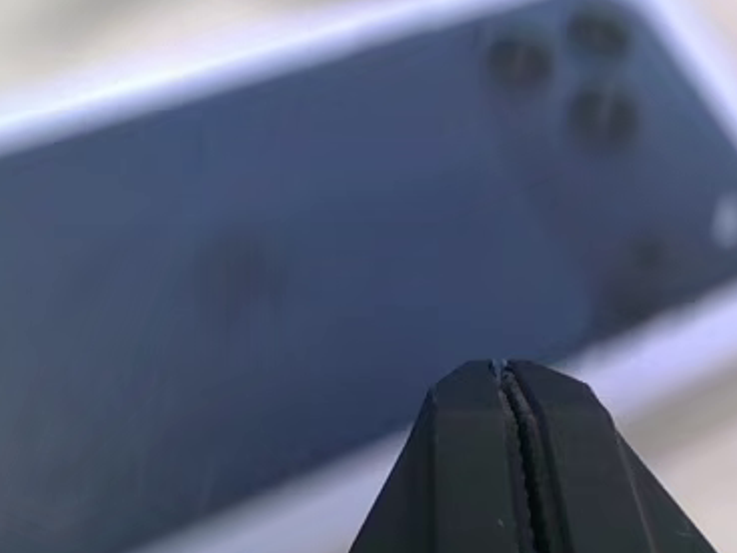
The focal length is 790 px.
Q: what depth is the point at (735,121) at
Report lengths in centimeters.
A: 16.9 centimeters.
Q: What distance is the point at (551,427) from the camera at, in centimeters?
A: Its depth is about 7.2 centimeters.
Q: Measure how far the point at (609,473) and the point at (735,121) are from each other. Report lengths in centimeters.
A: roughly 12.9 centimeters
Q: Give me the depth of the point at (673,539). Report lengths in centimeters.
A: I'd say 6.2 centimeters.
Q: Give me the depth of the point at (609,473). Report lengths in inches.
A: Roughly 2.6 inches.
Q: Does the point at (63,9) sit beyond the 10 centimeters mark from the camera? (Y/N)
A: Y
